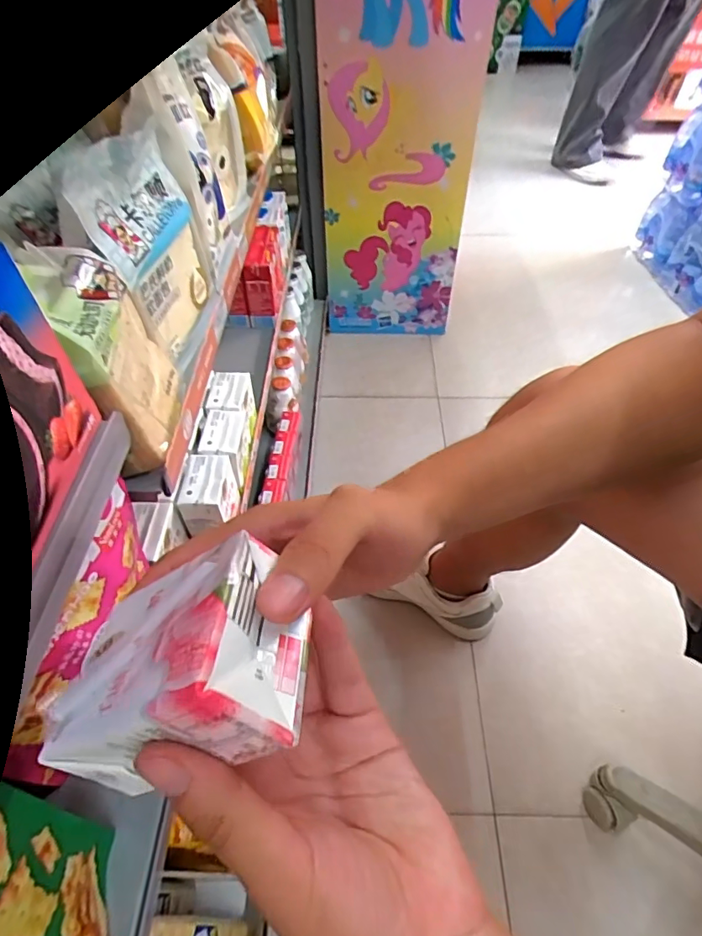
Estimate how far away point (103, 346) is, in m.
0.311
